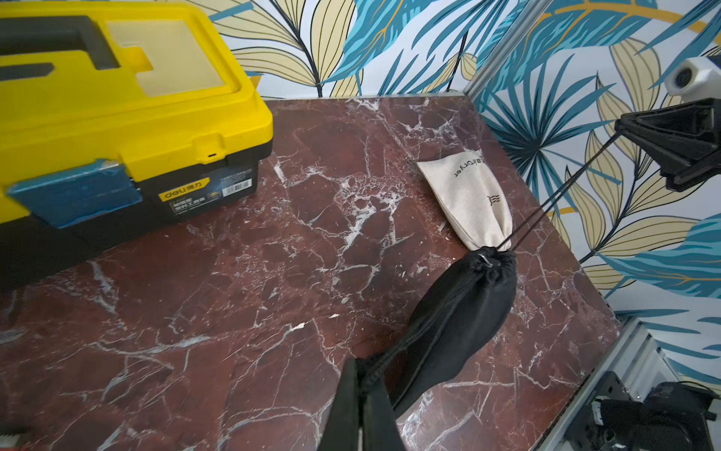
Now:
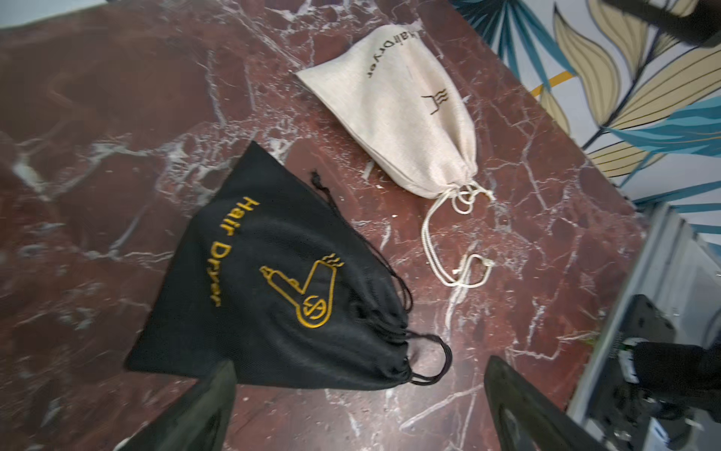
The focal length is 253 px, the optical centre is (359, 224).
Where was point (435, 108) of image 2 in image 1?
[490, 204]
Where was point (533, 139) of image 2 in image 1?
[544, 243]
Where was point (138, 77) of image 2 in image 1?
[332, 140]
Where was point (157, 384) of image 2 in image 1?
[320, 301]
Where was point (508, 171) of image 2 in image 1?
[526, 257]
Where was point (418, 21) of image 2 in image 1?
[479, 150]
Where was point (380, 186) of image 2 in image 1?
[447, 238]
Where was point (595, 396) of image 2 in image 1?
[572, 425]
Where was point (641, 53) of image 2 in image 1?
[618, 210]
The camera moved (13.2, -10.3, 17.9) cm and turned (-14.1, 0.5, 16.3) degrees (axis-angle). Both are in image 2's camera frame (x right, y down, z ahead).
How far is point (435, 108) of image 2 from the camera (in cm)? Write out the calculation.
In image 1: (490, 204)
Lens distortion: small, but non-square pixels can throw off triangulation
Depth ≈ 30.5 cm
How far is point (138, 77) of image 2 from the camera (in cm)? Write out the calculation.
In image 1: (332, 140)
Lens distortion: small, but non-square pixels can throw off triangulation
Depth ≈ 28.8 cm
